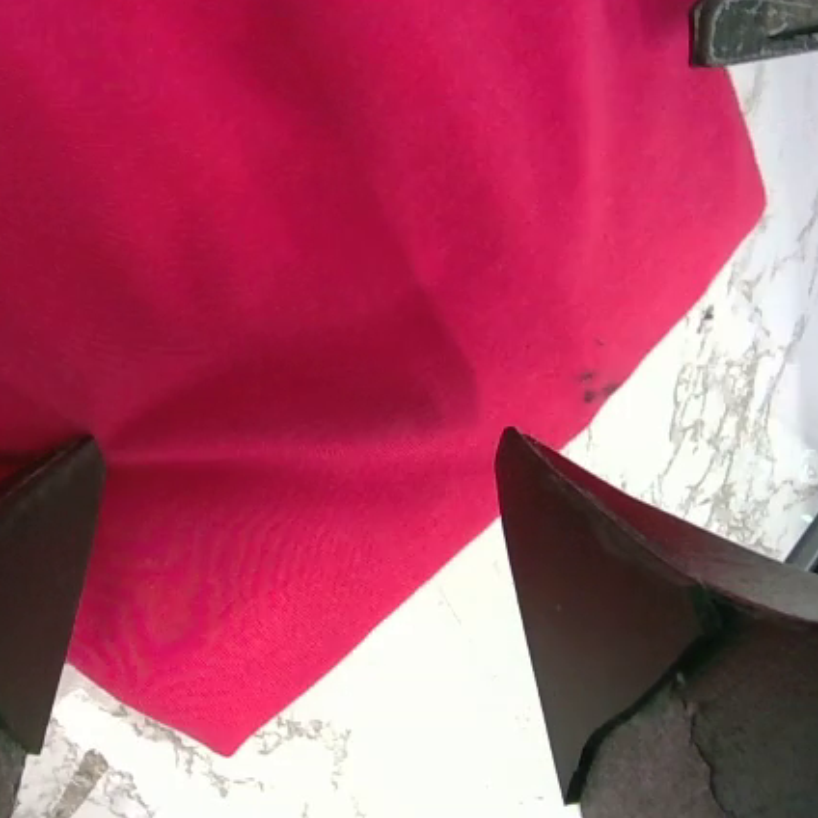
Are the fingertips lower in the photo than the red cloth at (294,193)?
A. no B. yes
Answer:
B
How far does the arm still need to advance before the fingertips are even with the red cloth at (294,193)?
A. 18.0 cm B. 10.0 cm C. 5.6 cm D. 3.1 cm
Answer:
D
